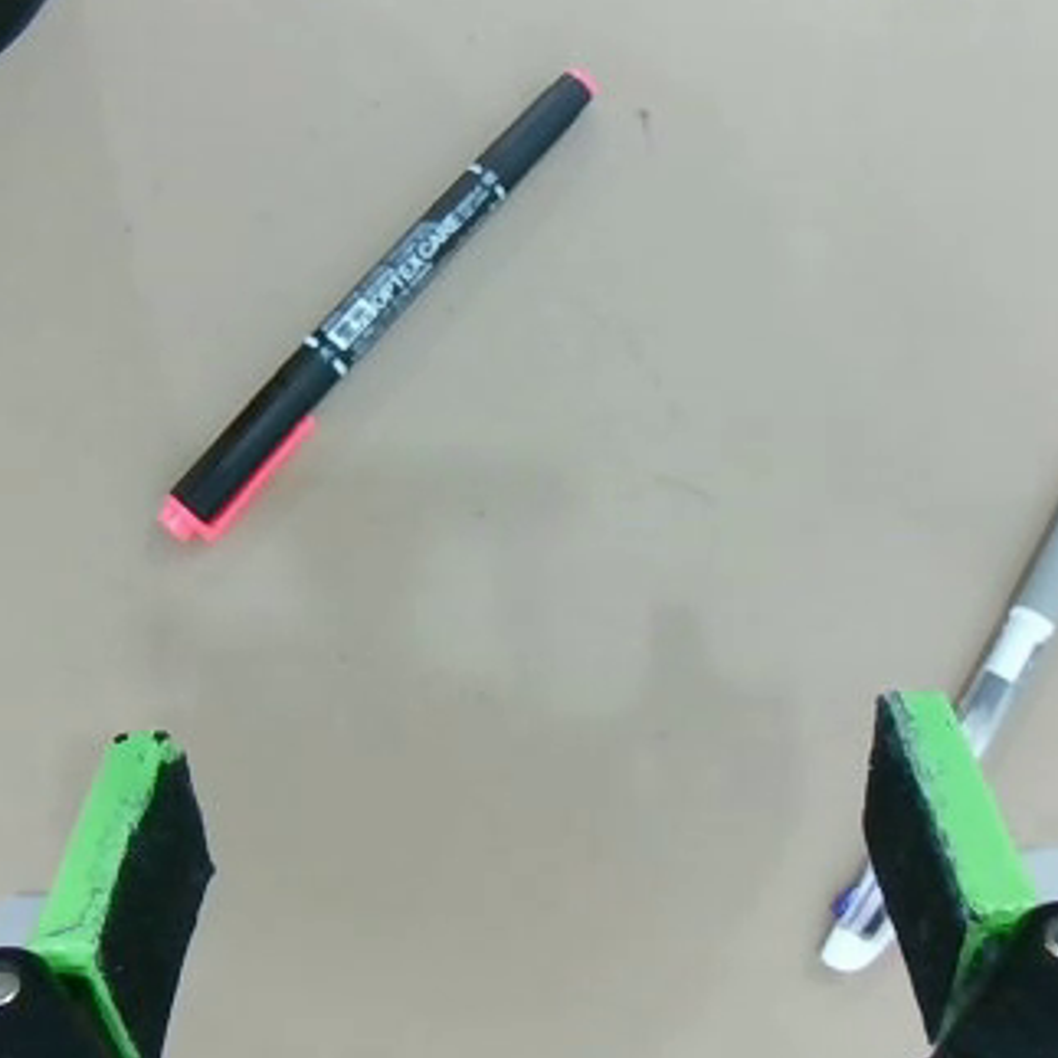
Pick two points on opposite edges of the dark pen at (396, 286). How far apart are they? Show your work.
Real size: about 13.0 cm
Opposite edges: (173, 536), (581, 80)
Size in pixels = sqrt((581 - 173)^2 + (536 - 80)^2) = 612 px
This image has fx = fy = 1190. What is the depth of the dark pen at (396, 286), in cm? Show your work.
Depth = focal length * real size / size in pixels = 1190 * 13.0 / 612 = 25.3 cm
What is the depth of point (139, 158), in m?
0.246
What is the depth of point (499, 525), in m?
0.250
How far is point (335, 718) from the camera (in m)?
0.241
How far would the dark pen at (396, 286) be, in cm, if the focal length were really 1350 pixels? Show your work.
Depth = focal length * real size / size in pixels = 1350 * 13.0 / 612 = 28.7 cm
